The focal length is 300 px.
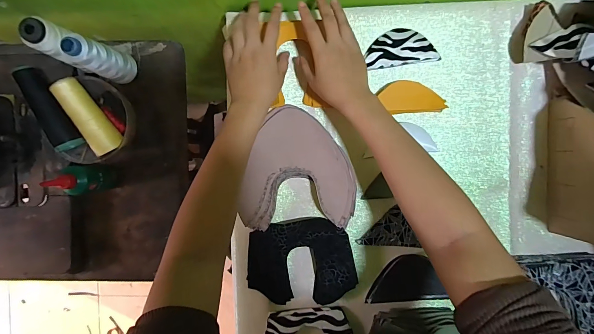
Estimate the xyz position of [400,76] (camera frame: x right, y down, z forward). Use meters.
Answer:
(0.157, -0.138, 0.461)

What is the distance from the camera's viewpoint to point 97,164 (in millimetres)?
464

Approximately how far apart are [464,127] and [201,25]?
1.517 ft

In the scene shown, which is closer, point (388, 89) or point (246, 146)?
point (246, 146)

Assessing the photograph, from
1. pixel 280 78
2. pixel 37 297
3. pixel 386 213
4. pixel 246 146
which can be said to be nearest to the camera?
pixel 246 146

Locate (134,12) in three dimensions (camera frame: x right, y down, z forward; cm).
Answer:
(-25.7, -24.4, 48.1)

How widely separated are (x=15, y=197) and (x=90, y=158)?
15.9 cm

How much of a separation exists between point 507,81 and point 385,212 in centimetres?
26.3

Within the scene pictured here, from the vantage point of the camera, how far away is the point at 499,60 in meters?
0.45

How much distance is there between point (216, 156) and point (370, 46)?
284 mm

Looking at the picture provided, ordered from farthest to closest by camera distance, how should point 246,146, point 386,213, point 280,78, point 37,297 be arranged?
1. point 37,297
2. point 386,213
3. point 280,78
4. point 246,146

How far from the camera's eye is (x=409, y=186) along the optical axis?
13.69 inches

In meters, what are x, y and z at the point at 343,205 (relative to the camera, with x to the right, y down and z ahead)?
(0.070, 0.057, 0.453)

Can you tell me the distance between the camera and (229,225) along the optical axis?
1.199 ft

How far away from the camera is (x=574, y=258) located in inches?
17.22

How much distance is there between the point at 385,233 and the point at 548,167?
0.26m

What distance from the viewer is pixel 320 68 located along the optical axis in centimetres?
39.8

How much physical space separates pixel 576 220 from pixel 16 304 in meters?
1.80

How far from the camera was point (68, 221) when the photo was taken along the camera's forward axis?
479 mm

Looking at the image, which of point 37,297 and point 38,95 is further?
point 37,297

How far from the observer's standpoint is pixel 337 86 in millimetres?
392

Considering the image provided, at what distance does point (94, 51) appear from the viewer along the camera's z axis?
39.5 cm

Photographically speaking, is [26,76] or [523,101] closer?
[26,76]
